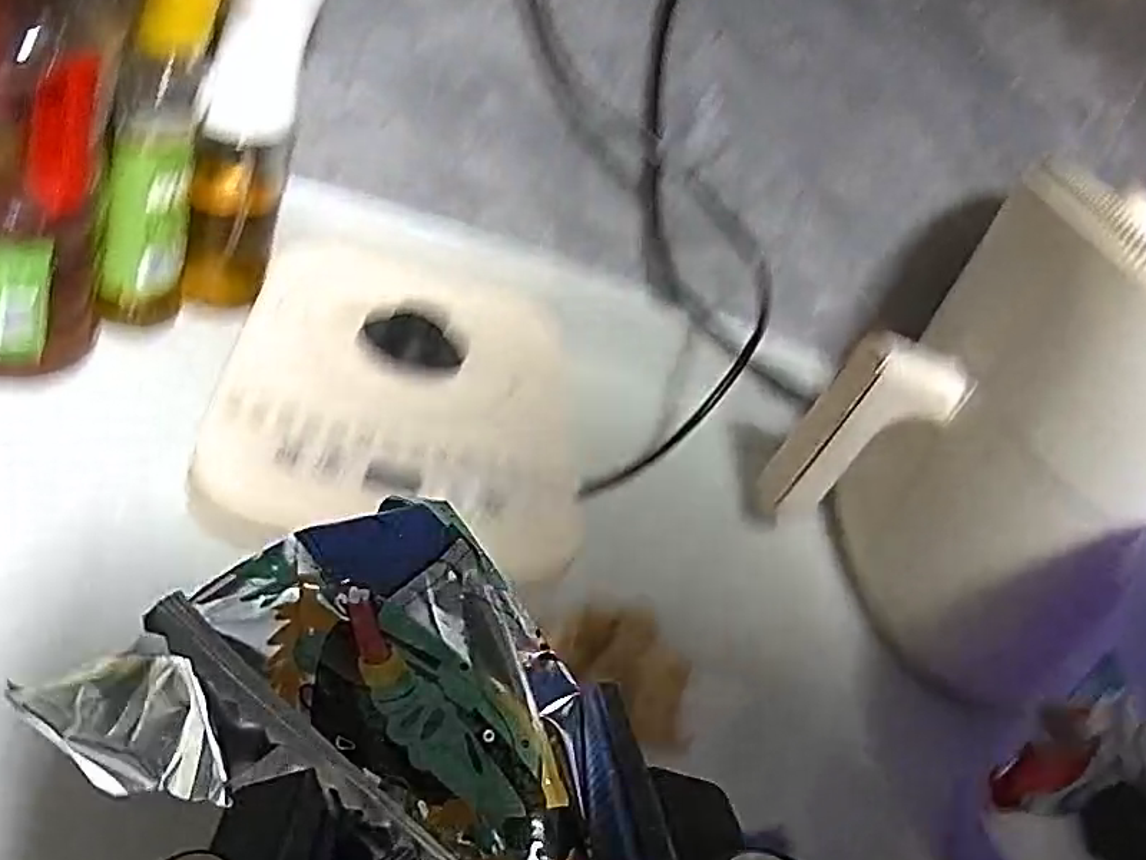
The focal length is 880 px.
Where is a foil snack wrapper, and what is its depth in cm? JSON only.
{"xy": [371, 655], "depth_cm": 12.1}
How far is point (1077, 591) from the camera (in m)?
0.351
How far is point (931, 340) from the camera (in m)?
0.448
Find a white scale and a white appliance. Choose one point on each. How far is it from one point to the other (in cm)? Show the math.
White scale: at (371, 376), depth ≈ 42.7 cm
White appliance: at (1087, 390), depth ≈ 32.6 cm
Gap in the image plane ≈ 32.7 cm
Depth gap = 42.7 − 32.6 = 10.1 cm
Distance = √(gap in the image plane² + depth gap²) = √(32.7² + 10.1²) = 34.2 cm
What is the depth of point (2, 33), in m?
0.282
